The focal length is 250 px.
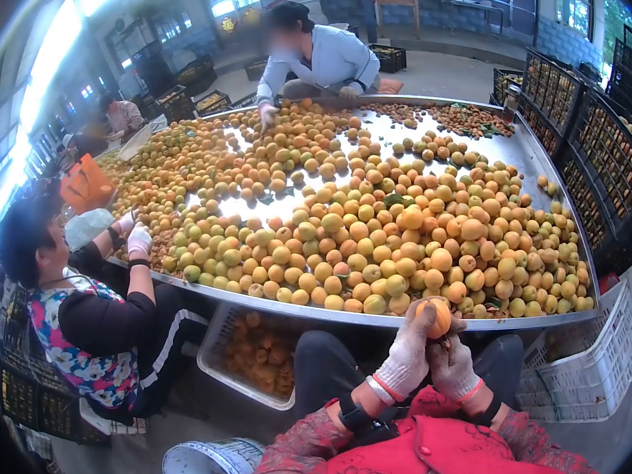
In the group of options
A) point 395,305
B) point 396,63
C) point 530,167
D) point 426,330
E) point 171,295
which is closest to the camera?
point 426,330

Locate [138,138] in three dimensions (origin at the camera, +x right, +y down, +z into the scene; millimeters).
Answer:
(-1275, -690, 1314)

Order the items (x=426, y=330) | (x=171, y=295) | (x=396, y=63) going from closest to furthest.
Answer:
1. (x=426, y=330)
2. (x=171, y=295)
3. (x=396, y=63)

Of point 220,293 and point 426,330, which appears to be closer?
point 426,330

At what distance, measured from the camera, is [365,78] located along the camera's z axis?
1.04m

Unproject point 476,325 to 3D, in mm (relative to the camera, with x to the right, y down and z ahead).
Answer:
(341, 191, 419)

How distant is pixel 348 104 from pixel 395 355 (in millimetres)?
1144

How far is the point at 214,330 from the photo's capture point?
739 mm

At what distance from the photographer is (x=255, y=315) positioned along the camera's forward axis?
0.81 meters

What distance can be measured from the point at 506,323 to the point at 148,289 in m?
0.90

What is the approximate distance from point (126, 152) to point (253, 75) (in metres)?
2.11

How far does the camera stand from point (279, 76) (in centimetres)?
109.2

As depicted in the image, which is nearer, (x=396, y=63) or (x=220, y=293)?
(x=220, y=293)

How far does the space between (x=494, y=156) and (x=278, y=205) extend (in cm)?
86.0

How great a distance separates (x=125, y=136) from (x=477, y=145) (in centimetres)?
269.6

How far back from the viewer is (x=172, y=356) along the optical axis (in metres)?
0.60

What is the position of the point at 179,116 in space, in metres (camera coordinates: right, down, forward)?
(-1.292, -1.120, 1.841)

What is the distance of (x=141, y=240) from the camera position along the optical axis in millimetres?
636

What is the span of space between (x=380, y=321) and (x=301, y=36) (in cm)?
126.5

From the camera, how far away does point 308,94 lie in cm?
125.6

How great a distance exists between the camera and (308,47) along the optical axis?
3.106ft

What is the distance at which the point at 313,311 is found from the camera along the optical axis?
0.53 metres
